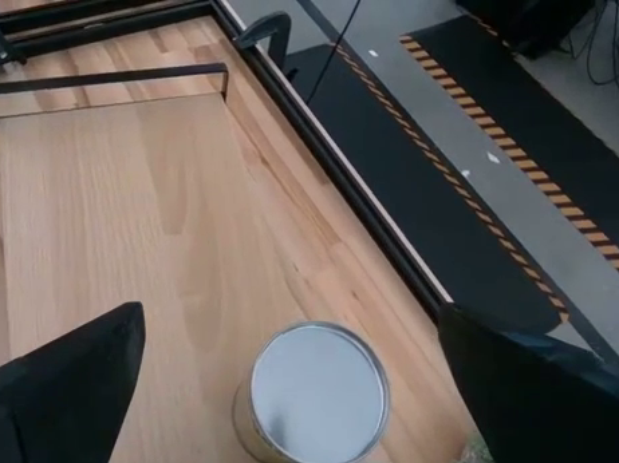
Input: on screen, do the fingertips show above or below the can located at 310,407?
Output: above
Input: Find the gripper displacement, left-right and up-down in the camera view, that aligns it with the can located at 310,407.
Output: 0.5 inches right; 3.5 inches down
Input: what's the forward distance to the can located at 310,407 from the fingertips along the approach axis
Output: 2.7 inches
